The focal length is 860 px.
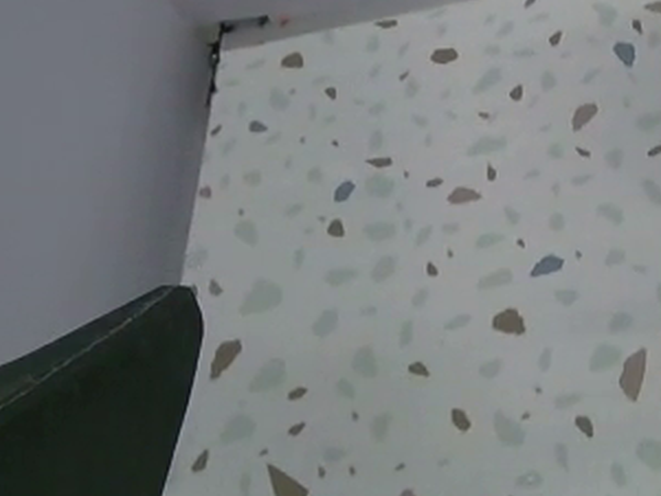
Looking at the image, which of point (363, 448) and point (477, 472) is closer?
point (477, 472)

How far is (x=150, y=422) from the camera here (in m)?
0.14

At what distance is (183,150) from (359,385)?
23.6cm

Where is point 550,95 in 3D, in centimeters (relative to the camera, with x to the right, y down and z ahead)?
(13.8, -9.6, 52.5)

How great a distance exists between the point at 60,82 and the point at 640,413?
1.261ft

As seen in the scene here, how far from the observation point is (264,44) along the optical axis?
648mm

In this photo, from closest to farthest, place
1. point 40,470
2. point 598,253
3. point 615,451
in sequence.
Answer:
point 40,470 → point 615,451 → point 598,253

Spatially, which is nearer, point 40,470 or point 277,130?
point 40,470

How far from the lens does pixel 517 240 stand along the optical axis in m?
0.49

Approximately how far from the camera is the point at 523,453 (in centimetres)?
43.4

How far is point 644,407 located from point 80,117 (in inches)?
14.71

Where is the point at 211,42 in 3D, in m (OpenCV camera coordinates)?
(-0.093, -0.165, 0.701)

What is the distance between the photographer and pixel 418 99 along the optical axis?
0.57 meters

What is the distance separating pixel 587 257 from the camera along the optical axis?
1.529 feet

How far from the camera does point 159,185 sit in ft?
2.00

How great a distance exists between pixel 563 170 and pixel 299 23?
0.25 meters

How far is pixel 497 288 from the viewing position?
481 mm

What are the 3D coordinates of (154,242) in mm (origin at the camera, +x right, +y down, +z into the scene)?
(-112, -5, 590)

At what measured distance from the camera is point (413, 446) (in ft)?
1.51

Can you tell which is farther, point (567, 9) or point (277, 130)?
point (277, 130)

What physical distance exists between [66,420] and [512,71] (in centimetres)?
47.9

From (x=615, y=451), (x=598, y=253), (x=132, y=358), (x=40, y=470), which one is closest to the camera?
(x=40, y=470)

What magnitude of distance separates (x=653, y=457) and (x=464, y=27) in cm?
31.5
